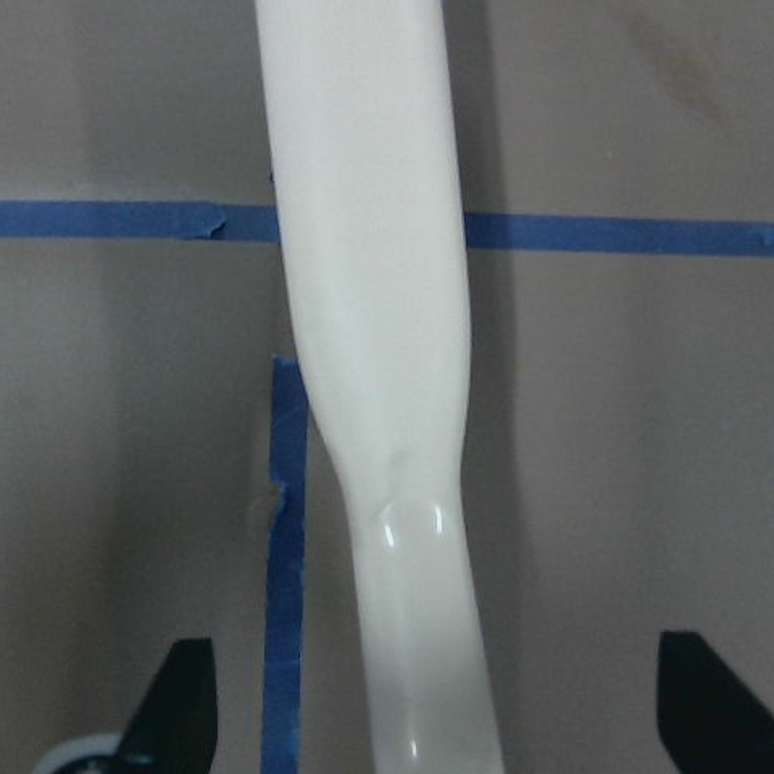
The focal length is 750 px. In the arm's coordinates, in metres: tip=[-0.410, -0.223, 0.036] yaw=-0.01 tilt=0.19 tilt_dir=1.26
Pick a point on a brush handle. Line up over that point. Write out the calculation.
Brush handle: at (353, 71)
Going straight down, the gripper lands at: (428, 649)
Gap right in the image: about -0.015 m
Gap up in the image: about 0.122 m
Image right, in the arm's axes = (cos(yaw), sin(yaw)) = (cos(-0.01), sin(-0.01)) = (1.000, -0.010)
Image up, in the arm's axes = (-sin(yaw), cos(yaw)) = (0.010, 1.000)
Move = gap right * image right + gap up * image up = -0.015 * (1.000, -0.010) + 0.122 * (0.010, 1.000) = (-0.014, 0.122) m
New position = tip + move = (-0.410, -0.223) + (-0.014, 0.122) = (-0.424, -0.101) m
Length of the move = sqrt((-0.014)^2 + 0.122^2) = 0.123 m
Lined up before moving (within 0.02 m)? 0.123 >= 0.02, so no
